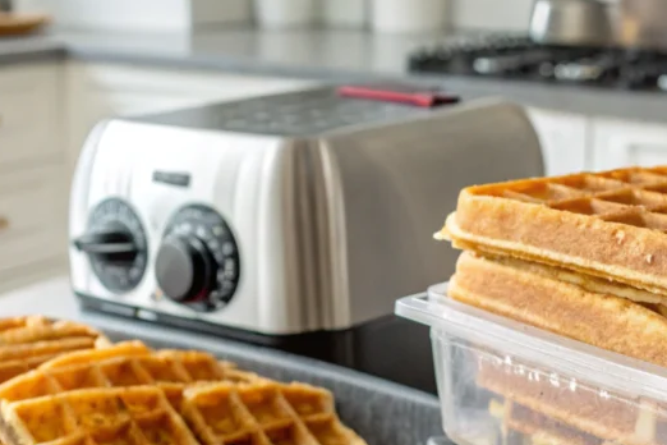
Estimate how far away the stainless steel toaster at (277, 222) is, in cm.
111.4
